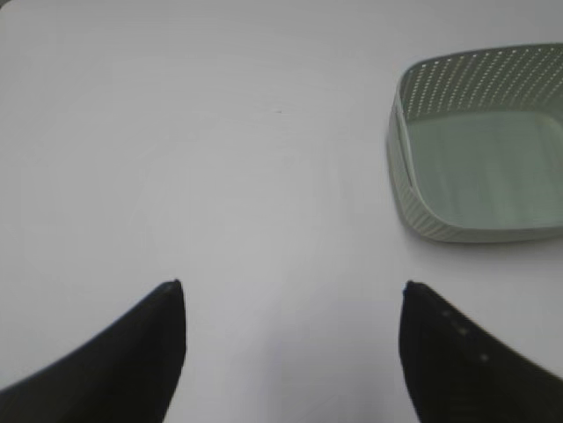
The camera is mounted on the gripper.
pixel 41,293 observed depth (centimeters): 37.0
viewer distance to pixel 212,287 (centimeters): 37.4
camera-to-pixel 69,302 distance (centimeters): 36.8
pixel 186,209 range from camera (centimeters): 39.6
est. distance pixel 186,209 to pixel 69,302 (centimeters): 12.3
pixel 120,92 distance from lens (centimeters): 43.4
